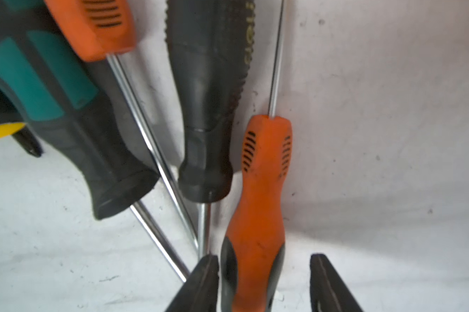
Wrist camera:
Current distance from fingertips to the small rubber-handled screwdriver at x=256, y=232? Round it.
Distance is 0.02 metres.
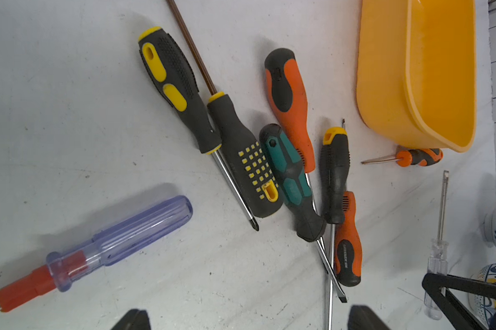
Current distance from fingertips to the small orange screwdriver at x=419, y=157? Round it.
Distance is 0.34 metres.
